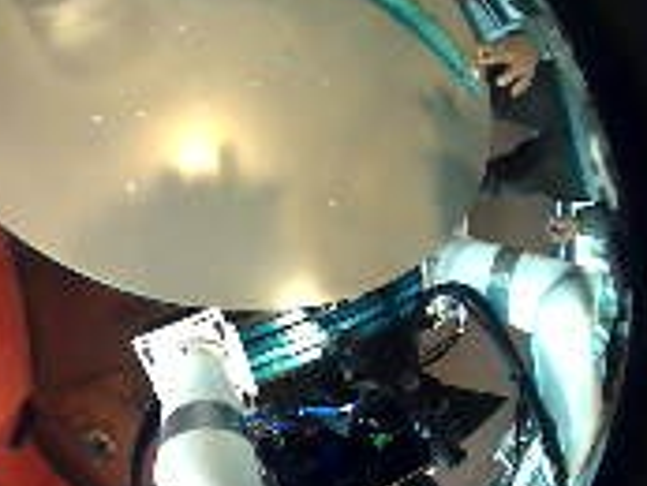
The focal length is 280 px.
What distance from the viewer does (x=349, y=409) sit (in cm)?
40.0

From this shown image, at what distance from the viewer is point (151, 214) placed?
0.789 feet

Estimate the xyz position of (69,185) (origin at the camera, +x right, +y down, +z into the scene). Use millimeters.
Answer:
(-232, -71, 195)

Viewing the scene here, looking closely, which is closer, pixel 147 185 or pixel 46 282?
pixel 147 185

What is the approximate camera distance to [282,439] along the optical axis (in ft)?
1.544

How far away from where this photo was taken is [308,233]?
1.054 feet

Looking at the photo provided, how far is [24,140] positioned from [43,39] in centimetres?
12.6

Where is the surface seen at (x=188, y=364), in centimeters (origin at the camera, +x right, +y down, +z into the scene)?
(-14.6, 14.7, 29.4)

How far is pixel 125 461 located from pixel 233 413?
4.346ft

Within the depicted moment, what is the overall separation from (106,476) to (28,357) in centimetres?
85.4

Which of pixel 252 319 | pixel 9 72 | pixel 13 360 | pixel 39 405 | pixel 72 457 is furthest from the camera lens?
pixel 72 457

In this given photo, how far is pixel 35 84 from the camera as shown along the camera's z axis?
16.7cm

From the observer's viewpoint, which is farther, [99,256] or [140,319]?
[140,319]

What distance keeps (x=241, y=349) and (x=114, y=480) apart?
143.0 centimetres

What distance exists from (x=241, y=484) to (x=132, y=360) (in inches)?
39.07

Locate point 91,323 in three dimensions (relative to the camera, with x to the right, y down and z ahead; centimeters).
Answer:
(-81.3, 30.1, 76.0)

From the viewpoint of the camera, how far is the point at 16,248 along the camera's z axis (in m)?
0.590

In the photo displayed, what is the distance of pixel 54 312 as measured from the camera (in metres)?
0.680

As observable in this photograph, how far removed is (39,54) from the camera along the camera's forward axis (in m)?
0.166

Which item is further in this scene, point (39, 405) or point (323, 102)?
point (39, 405)

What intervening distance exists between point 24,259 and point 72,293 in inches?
9.85

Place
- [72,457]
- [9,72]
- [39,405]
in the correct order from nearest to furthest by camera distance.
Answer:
[9,72]
[39,405]
[72,457]

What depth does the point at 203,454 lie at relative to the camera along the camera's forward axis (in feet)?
0.566
